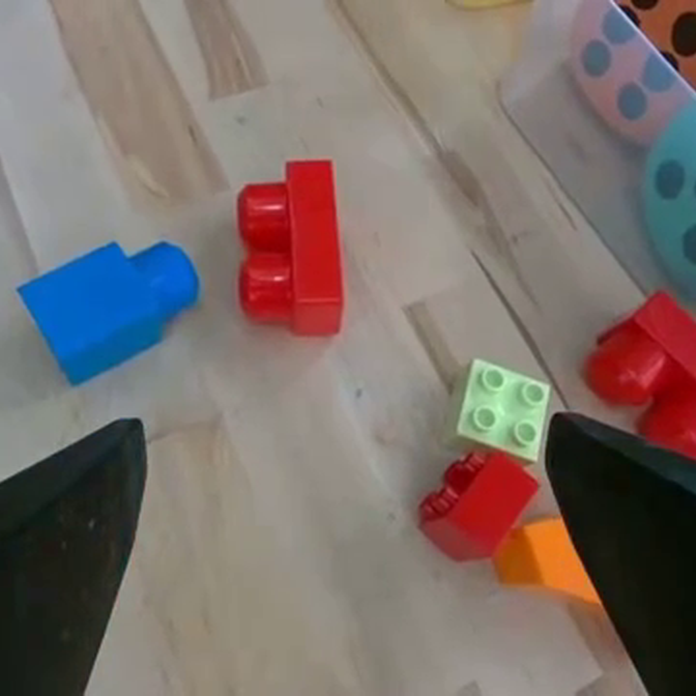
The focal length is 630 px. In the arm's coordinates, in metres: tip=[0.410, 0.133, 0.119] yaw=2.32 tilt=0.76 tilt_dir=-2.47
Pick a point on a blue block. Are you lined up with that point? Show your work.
Blue block: pixel (105, 302)
Spot straight below the gripper: (309, 533)
Gap right in the picture ≈ -0.073 m
Gap up in the picture ≈ 0.071 m
Picture right, in the arm's axes = (cos(yaw), sin(yaw)) = (cos(2.32), sin(2.32)) = (-0.681, 0.732)
Picture up, in the arm's axes = (-sin(yaw), cos(yaw)) = (-0.732, -0.681)
Move = gap right * picture right + gap up * picture up = -0.073 * (-0.681, 0.732) + 0.071 * (-0.732, -0.681) = (-0.002, -0.102) m
Target = tip + move = (0.410, 0.133) + (-0.002, -0.102) = (0.408, 0.031) m
Distance to move = sqrt((-0.002)^2 + (-0.102)^2) = 0.102 m
Lined up (within 0.02 m)? 0.102 >= 0.02, so no
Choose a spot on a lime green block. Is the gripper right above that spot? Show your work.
Lime green block: pixel (501, 399)
Spot straight below the gripper: (309, 533)
Gap right in the picture ≈ 0.071 m
Gap up in the picture ≈ 0.047 m
Picture right, in the arm's axes = (cos(yaw), sin(yaw)) = (cos(2.32), sin(2.32)) = (-0.681, 0.732)
Picture up, in the arm's axes = (-sin(yaw), cos(yaw)) = (-0.732, -0.681)
Move = gap right * picture right + gap up * picture up = 0.071 * (-0.681, 0.732) + 0.047 * (-0.732, -0.681) = (-0.083, 0.020) m
Target = tip + move = (0.410, 0.133) + (-0.083, 0.020) = (0.327, 0.153) m
Distance to move = sqrt((-0.083)^2 + 0.020^2) = 0.085 m
Lined up (within 0.02 m)? 0.085 >= 0.02, so no
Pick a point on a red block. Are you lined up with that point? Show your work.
Red block: pixel (290, 287)
Spot straight below the gripper: (309, 533)
Gap right in the picture ≈ -0.009 m
Gap up in the picture ≈ 0.084 m
Picture right, in the arm's axes = (cos(yaw), sin(yaw)) = (cos(2.32), sin(2.32)) = (-0.681, 0.732)
Picture up, in the arm's axes = (-sin(yaw), cos(yaw)) = (-0.732, -0.681)
Move = gap right * picture right + gap up * picture up = -0.009 * (-0.681, 0.732) + 0.084 * (-0.732, -0.681) = (-0.055, -0.064) m
Target = tip + move = (0.410, 0.133) + (-0.055, -0.064) = (0.355, 0.069) m
Distance to move = sqrt((-0.055)^2 + (-0.064)^2) = 0.084 m
Lined up (within 0.02 m)? 0.084 >= 0.02, so no
